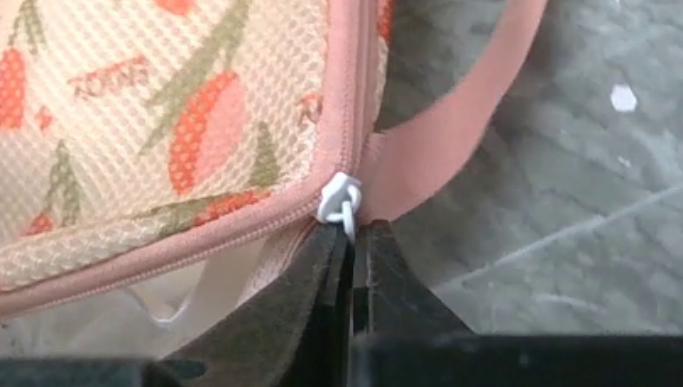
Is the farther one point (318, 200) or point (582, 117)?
point (582, 117)

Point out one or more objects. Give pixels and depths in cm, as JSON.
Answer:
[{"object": "pink loop strap", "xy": [509, 31], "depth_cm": 20.0}]

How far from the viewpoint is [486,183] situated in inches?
8.14

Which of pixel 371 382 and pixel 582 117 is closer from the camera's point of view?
pixel 371 382

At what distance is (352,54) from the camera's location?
14.5 centimetres

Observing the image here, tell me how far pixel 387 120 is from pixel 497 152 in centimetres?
3.4

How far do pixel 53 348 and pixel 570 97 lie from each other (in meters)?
0.192

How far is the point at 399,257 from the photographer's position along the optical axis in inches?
4.59

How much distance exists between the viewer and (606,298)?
0.194m

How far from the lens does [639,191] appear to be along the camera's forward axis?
19.1 centimetres

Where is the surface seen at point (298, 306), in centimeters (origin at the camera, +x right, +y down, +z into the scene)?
(-0.5, 1.4, 9.5)

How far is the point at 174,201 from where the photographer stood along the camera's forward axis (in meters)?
0.166

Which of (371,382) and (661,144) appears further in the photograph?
(661,144)

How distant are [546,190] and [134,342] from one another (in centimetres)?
14.2

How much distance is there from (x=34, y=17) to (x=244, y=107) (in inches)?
2.68

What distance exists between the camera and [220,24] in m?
0.166

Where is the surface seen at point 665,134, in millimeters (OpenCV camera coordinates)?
(86, -16, 189)

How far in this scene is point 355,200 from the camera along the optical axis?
0.138 metres
